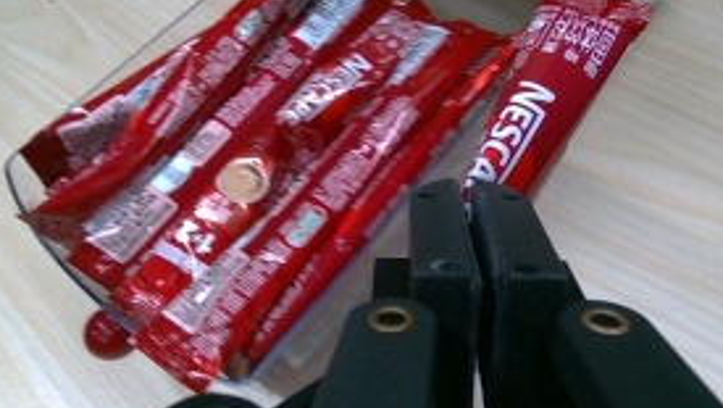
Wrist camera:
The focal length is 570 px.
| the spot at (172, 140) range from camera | 19cm |
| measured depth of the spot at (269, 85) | 20cm |
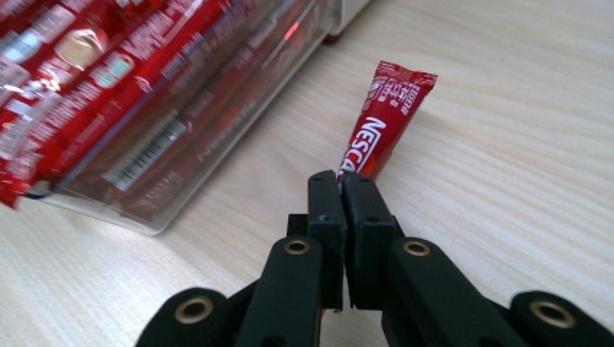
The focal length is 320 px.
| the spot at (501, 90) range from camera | 18cm |
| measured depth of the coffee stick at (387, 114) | 12cm |
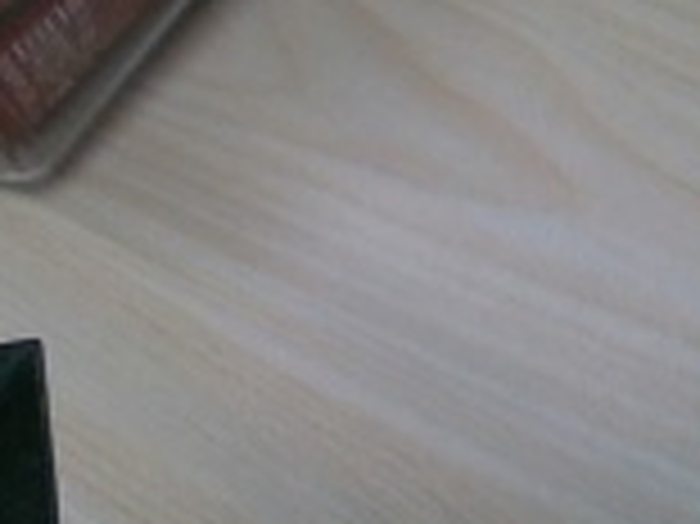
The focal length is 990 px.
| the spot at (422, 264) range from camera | 16cm |
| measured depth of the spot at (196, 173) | 18cm |
